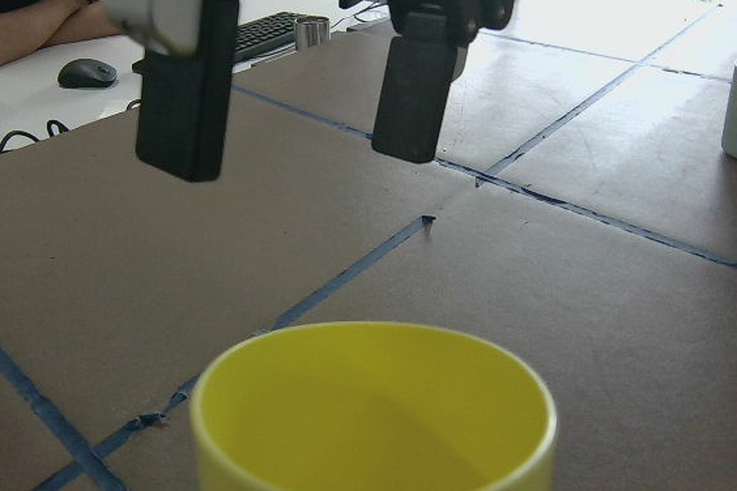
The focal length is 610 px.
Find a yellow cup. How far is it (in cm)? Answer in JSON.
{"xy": [352, 418], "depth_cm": 15.5}
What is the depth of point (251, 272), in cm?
44.8
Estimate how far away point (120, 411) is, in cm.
34.2
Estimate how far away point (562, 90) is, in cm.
73.2
